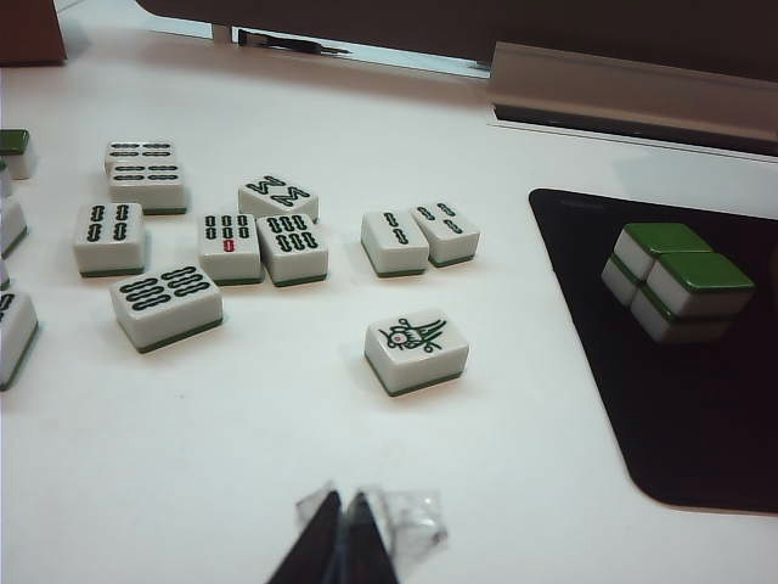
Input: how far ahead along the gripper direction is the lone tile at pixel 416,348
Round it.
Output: Roughly 15 cm.
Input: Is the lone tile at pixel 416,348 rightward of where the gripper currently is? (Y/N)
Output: Y.
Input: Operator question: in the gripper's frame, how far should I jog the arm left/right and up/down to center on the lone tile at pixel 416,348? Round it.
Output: Right by 2 cm / down by 7 cm.
